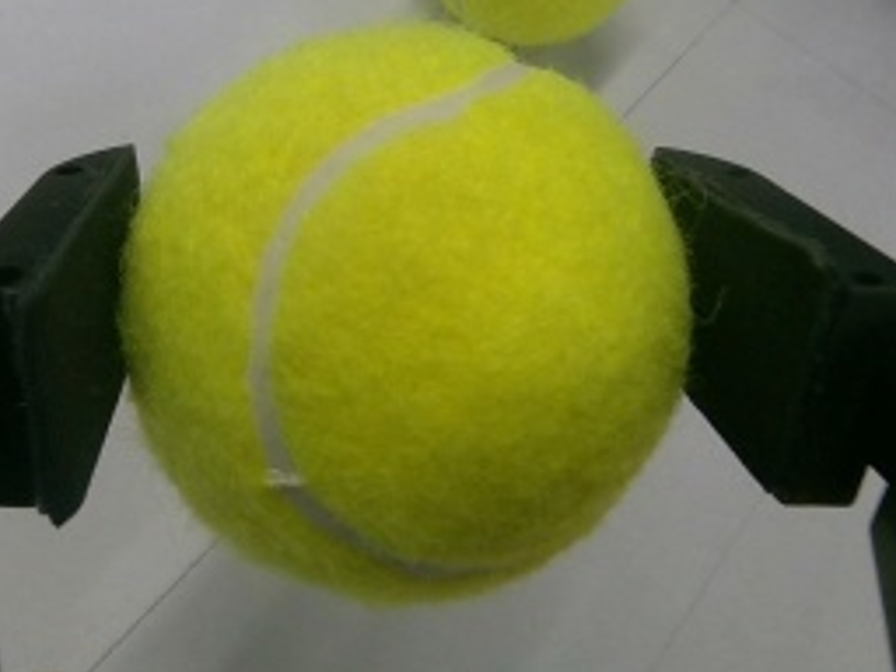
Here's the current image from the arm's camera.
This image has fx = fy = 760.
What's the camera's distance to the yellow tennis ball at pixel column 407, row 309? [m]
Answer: 0.075 m
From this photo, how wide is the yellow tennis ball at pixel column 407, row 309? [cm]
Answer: 6.7 cm
